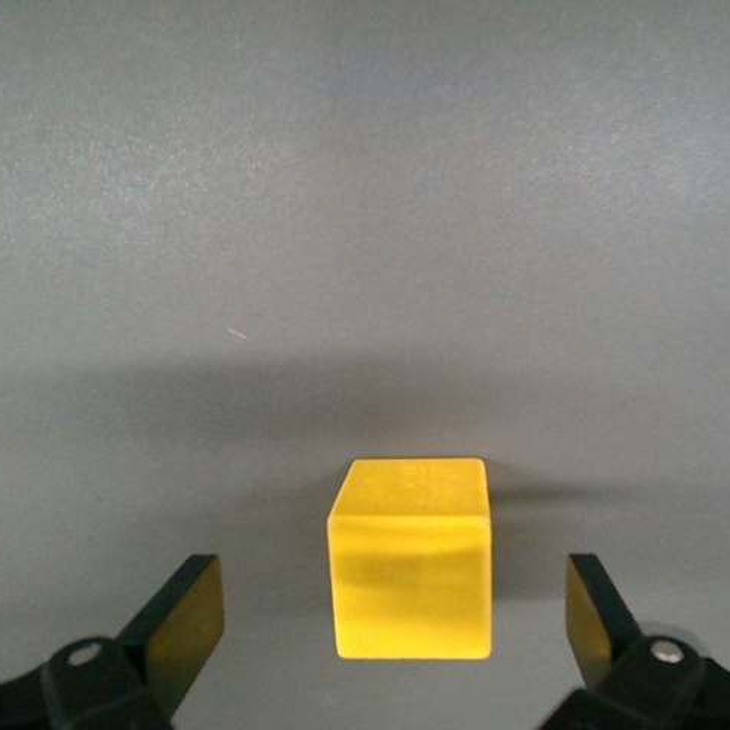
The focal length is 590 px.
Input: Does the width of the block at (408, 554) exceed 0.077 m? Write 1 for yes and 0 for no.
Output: 0
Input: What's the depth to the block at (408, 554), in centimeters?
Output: Somewhere near 16.4 cm.
